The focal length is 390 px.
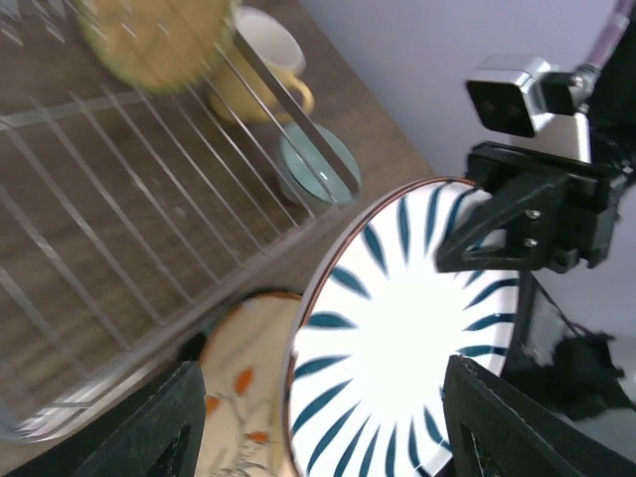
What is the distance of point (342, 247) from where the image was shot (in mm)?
175

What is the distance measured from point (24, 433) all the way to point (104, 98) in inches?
11.64

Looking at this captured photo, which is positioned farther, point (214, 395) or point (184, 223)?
point (184, 223)

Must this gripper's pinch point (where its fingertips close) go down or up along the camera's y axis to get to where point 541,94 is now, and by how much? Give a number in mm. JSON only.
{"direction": "up", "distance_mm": 116}

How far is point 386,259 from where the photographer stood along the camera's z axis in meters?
0.20

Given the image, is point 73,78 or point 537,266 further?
point 73,78

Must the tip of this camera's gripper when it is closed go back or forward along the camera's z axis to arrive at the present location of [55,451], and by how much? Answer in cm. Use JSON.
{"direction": "back", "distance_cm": 4.0}

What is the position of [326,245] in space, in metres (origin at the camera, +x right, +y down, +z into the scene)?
(0.005, 0.005, 0.469)

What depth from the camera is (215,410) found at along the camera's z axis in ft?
0.94

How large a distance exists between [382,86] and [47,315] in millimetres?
679

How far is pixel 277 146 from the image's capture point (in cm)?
41.7

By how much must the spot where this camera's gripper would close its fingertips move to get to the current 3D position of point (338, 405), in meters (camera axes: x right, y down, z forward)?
(0.008, 0.052, 0.110)

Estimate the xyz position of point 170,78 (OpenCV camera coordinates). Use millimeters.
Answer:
(-139, -150, 355)

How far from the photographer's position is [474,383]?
77 mm

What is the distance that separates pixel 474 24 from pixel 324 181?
447mm

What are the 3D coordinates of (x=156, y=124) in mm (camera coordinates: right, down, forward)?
(-171, -121, 400)

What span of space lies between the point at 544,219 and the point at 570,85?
7.6cm

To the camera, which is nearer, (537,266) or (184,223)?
(537,266)

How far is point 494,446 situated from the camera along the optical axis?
0.07m

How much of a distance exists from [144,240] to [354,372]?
226mm

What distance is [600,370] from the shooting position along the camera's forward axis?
1.441 feet

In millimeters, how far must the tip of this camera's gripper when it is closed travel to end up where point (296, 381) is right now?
85

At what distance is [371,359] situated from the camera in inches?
8.50

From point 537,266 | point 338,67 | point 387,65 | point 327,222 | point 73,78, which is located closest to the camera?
point 537,266

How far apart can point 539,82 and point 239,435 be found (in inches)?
12.02

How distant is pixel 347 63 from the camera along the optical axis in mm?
708

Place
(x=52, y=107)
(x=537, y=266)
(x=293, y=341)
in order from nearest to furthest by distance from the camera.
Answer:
(x=293, y=341) → (x=537, y=266) → (x=52, y=107)
